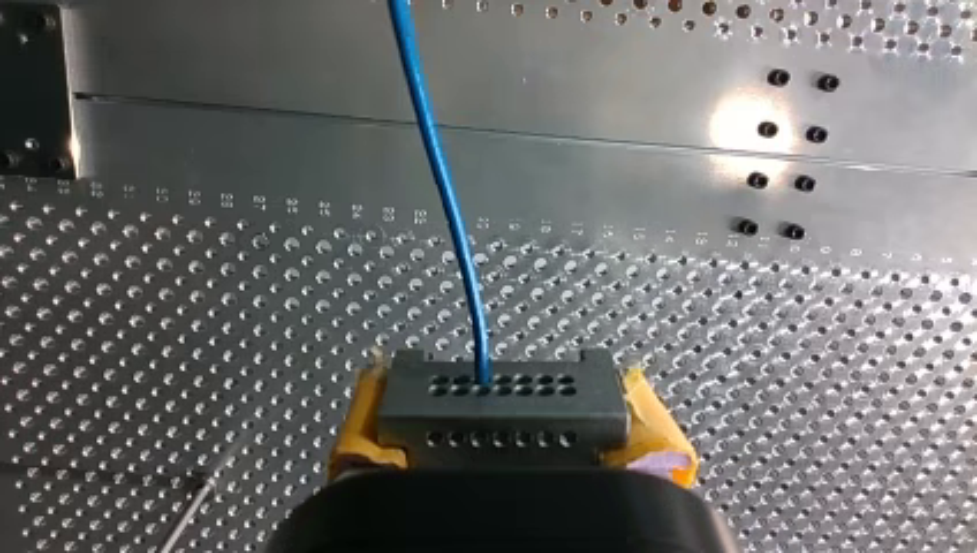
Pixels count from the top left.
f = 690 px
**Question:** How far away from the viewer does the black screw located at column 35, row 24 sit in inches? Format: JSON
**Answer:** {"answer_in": 15.6}

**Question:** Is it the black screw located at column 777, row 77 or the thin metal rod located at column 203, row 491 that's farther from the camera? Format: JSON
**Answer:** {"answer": "thin metal rod"}

